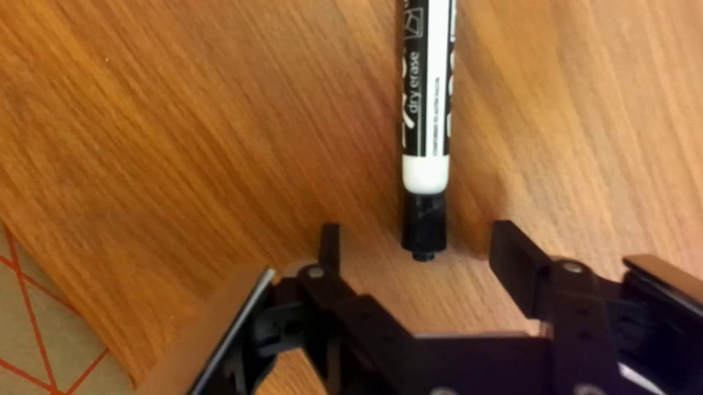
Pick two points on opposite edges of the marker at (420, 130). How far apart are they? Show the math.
True size: about 1.8 cm
Endpoints: (401, 130), (451, 130)
Size in pixels = 451 - 401 = 50 px
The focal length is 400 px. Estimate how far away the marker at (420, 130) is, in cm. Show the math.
Depth = focal length * true size / size in pixels = 400 * 1.8 / 50 = 14.4 cm
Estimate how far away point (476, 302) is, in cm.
18.1
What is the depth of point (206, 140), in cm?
16.0
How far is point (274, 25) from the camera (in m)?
0.149
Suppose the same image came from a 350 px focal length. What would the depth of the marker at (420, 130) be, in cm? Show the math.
Depth = focal length * true size / size in pixels = 350 * 1.8 / 50 = 12.6 cm
